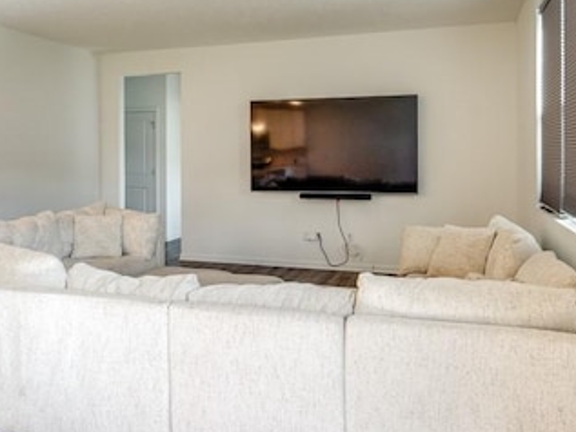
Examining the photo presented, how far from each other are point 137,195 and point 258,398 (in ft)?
21.2

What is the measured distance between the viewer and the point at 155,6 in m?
4.36

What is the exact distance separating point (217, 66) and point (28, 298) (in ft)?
14.5

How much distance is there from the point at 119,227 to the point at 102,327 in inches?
94.8

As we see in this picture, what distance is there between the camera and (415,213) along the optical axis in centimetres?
571

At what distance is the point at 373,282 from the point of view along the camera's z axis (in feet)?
6.64

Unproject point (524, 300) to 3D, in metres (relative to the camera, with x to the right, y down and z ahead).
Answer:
(0.80, 0.28, 1.86)

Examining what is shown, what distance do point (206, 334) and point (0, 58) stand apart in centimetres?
448

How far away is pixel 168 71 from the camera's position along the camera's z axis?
6.38 metres

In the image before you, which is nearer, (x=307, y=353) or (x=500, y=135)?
(x=307, y=353)

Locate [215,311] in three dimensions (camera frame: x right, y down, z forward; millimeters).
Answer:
(-283, 358, 2068)

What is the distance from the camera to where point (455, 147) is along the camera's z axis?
5528 mm

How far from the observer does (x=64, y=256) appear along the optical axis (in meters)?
4.30

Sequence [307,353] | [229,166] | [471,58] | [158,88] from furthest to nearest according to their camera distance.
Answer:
1. [158,88]
2. [229,166]
3. [471,58]
4. [307,353]

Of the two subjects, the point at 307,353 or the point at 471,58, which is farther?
the point at 471,58

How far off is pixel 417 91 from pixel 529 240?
282cm

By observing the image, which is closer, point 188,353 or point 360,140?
point 188,353

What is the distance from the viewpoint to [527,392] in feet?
5.73

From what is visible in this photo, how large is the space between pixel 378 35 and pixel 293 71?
3.36ft

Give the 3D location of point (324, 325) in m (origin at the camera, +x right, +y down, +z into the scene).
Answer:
(0.13, 0.38, 1.93)

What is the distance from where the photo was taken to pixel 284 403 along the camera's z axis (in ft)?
6.54

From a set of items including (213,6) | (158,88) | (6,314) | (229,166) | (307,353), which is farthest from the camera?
(158,88)

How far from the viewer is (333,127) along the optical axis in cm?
566
